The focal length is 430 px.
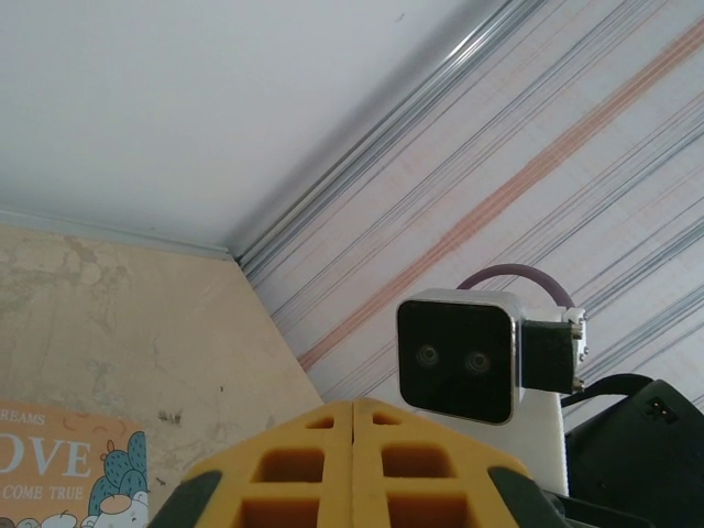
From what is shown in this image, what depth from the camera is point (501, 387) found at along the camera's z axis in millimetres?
139

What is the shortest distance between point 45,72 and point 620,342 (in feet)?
2.767

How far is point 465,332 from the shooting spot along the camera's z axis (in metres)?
0.144

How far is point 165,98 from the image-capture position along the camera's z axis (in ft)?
1.892

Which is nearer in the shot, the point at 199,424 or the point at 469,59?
the point at 199,424

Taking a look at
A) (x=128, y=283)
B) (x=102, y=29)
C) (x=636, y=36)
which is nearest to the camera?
(x=102, y=29)

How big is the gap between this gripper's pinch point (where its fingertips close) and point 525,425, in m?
0.093

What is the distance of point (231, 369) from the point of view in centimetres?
61.3

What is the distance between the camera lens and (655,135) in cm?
66.5

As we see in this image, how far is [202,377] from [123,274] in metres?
0.175

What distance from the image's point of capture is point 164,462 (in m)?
0.430

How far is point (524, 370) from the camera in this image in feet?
0.460

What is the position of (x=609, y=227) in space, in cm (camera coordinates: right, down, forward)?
(41.6, -5.4, 67.5)

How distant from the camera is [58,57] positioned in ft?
1.519

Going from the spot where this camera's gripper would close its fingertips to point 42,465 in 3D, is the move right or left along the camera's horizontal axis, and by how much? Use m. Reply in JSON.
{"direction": "left", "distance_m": 0.200}

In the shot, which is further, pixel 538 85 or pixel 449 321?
pixel 538 85

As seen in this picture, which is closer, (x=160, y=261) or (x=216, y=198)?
(x=160, y=261)

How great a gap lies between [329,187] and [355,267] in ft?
0.569

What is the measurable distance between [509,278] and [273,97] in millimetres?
492

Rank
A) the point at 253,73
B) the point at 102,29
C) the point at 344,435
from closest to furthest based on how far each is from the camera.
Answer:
the point at 344,435, the point at 102,29, the point at 253,73

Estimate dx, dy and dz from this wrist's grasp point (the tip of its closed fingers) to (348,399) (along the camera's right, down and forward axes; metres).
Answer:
(0.000, 0.225, 0.708)

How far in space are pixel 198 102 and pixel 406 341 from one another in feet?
1.893

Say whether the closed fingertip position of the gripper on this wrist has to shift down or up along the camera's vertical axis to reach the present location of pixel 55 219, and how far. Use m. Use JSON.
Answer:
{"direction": "up", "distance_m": 0.088}

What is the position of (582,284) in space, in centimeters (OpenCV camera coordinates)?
(37.5, 3.7, 68.0)

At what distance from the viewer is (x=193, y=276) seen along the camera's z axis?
0.697m

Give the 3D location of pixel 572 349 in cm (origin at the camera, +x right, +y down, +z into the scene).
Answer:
(7.0, 2.7, 13.3)

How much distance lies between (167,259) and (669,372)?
0.778m
